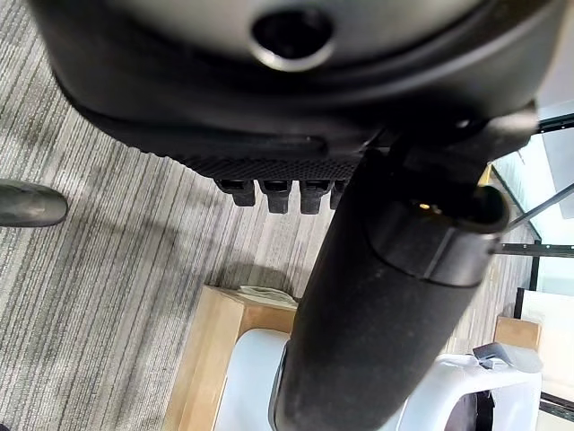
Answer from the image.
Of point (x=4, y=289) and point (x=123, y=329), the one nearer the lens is point (x=4, y=289).
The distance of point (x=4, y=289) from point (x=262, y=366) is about 0.40 m.
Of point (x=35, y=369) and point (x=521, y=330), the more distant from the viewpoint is point (x=521, y=330).
